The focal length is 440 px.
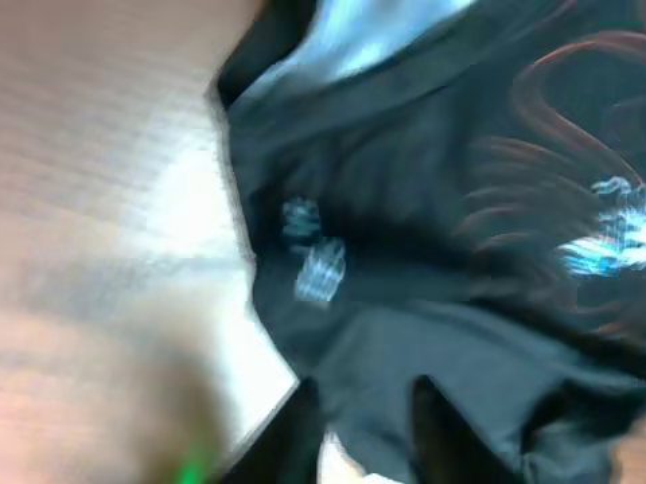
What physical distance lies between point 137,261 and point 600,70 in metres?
0.200

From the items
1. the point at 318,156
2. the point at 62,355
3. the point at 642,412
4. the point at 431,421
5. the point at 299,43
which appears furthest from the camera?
the point at 642,412

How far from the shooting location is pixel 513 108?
0.167 metres

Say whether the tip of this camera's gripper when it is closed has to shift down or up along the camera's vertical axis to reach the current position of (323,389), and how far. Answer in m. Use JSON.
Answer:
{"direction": "down", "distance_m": 0.040}

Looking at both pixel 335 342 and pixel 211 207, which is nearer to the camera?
pixel 211 207

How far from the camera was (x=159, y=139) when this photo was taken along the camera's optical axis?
0.163 meters

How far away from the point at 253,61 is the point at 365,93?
0.041m

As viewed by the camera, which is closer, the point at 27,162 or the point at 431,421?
the point at 431,421

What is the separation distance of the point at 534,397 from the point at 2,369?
0.264m

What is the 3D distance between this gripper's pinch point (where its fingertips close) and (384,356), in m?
0.124

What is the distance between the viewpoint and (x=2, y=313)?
189mm

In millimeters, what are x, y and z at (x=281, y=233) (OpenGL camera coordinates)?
(-16, 4, -183)

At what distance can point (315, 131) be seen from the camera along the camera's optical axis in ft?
0.546

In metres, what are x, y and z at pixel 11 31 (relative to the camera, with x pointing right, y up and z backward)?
(-0.097, 0.066, -0.146)

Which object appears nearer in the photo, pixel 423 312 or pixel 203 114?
pixel 203 114

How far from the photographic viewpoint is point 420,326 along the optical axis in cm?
20.9

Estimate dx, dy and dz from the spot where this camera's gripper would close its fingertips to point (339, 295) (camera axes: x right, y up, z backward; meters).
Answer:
(0.000, 0.010, -0.100)

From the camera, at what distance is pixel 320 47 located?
15.2cm

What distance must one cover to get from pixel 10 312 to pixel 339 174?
0.477ft

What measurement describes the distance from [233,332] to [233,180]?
72mm

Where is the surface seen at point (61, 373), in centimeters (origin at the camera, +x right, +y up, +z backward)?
(-11.6, -5.8, -20.4)

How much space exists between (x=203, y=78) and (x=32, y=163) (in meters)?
0.068

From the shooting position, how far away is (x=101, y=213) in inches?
6.82

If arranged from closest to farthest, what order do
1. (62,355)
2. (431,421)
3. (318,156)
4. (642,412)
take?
(431,421) → (318,156) → (62,355) → (642,412)

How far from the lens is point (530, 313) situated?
0.698 ft

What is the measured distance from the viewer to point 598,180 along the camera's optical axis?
0.602 ft

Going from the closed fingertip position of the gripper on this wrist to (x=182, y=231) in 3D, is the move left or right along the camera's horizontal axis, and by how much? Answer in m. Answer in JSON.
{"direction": "left", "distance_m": 0.063}
